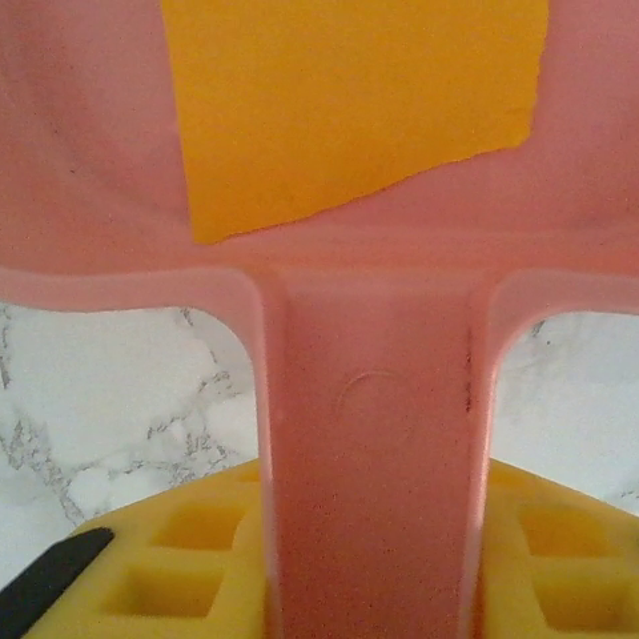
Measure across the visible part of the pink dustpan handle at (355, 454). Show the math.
True size ≈ 2.5 cm
Edge pixels: (261, 454), (486, 454)
Size in pixels = 486 − 261 = 225 px
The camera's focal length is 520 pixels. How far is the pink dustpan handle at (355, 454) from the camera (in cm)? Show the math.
Distance = focal length × true size / size in pixels = 520 × 2.5 / 225 = 5.8 cm
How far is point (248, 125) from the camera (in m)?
0.09
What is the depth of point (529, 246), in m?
0.09
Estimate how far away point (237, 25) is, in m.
0.08
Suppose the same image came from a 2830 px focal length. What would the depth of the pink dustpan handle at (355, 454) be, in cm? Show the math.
Distance = focal length × true size / size in pixels = 2830 × 2.5 / 225 = 31.4 cm
